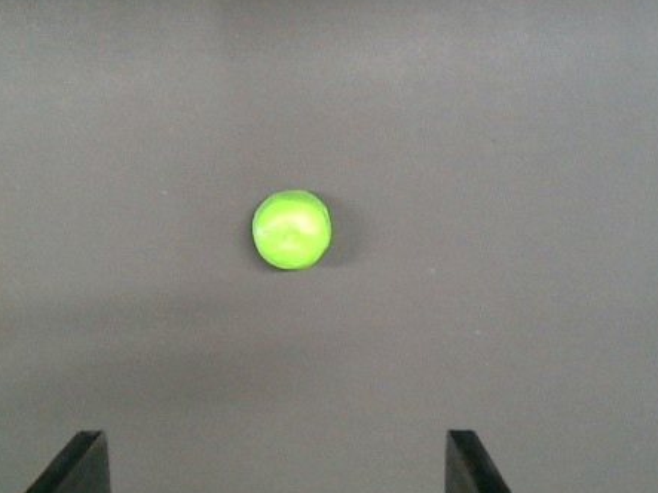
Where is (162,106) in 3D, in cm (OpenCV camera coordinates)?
(-16.9, -14.2, 57.5)

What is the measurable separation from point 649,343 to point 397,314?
0.28 m

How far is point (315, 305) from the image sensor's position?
2.047ft

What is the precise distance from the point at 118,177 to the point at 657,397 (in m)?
0.64

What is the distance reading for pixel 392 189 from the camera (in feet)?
1.97

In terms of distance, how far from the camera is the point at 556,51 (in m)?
0.57

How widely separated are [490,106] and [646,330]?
0.991ft

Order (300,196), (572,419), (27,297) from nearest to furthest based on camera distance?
(300,196), (27,297), (572,419)

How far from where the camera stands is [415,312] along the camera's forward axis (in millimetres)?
628

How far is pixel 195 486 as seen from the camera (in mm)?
668

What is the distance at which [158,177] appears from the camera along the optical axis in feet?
1.94

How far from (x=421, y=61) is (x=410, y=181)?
0.391ft

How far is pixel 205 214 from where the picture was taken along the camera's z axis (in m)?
0.60

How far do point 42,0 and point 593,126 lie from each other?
563 millimetres

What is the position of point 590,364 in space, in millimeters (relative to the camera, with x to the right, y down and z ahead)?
(289, 131, 646)

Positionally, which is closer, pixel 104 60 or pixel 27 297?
pixel 104 60

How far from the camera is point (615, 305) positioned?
632mm

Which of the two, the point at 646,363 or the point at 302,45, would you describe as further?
the point at 646,363

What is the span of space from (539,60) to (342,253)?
0.903 ft

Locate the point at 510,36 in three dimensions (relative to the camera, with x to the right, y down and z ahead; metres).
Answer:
(0.177, -0.206, 0.570)

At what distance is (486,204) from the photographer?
0.60m

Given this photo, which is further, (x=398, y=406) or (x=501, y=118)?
(x=398, y=406)

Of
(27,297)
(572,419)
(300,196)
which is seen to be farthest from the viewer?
(572,419)
